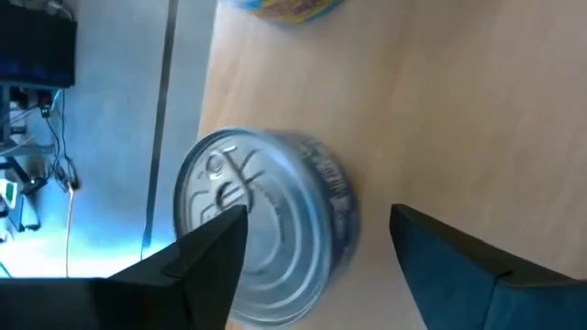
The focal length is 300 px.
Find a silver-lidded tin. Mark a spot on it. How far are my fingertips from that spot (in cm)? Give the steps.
Where the fingertips would meet: at (323, 219), depth ~ 11.0 cm
Silver-lidded tin: at (271, 170), depth ~ 11.6 cm
Forward = object depth - fingertip depth = 11.6 - 11.0 = 0.6 cm
Right of the fingertips ~ -1.9 cm
Down from the fingertips ~ -1.8 cm
Total distance = sqrt(forward**2 + right**2 + down**2) = sqrt(0.6**2 + (-1.9)**2 + (-1.8)**2) = 2.7 cm
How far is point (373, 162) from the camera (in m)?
0.124
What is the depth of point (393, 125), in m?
0.118
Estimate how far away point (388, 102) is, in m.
0.118
